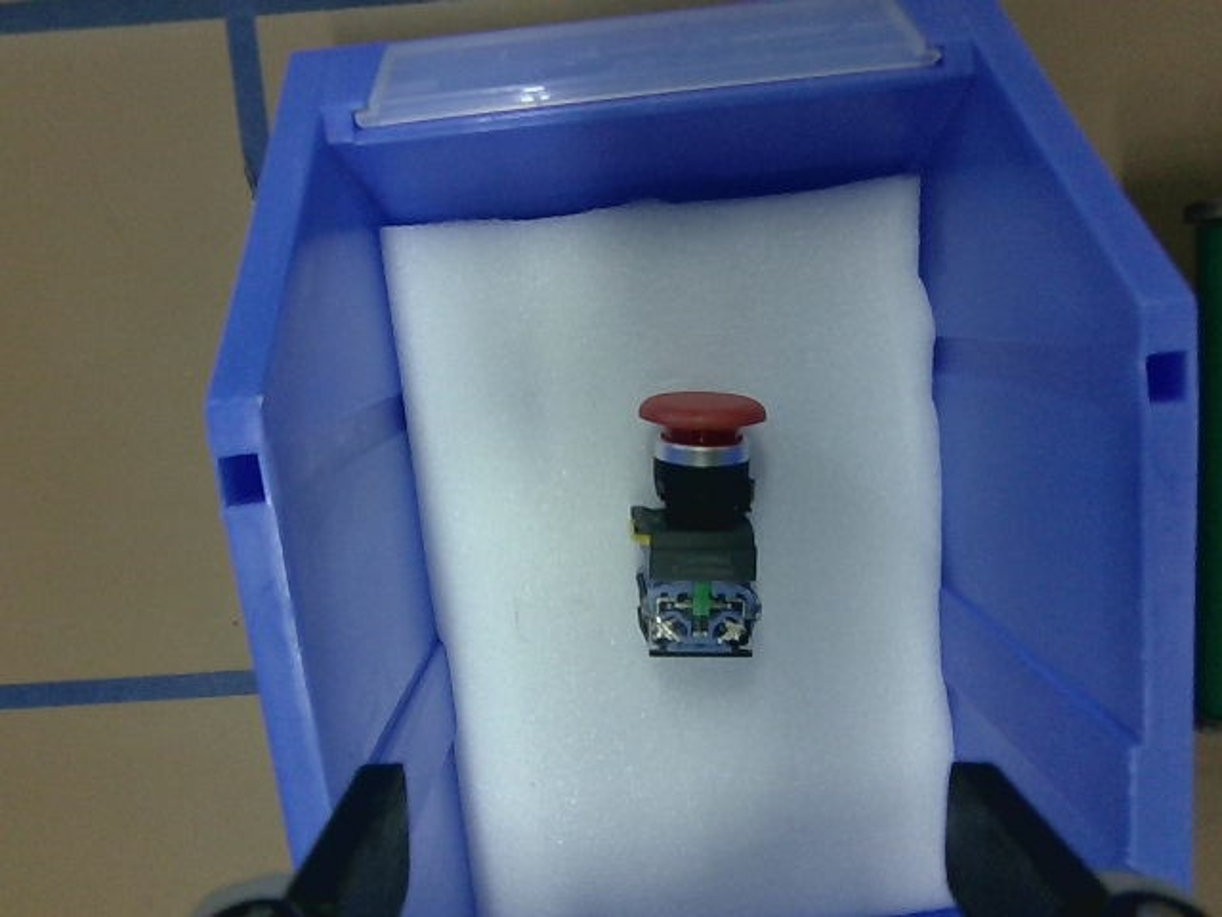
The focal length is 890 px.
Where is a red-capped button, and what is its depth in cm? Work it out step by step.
Location: (697, 419)
Opposite edges: (642, 418), (764, 418)
Size in the image = 764 - 642 = 122 px
True size: about 3.6 cm
Distance = focal length * true size / size in the image = 890 * 3.6 / 122 = 26.3 cm
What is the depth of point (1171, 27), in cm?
29.8
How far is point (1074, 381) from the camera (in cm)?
20.5
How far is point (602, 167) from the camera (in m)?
0.26
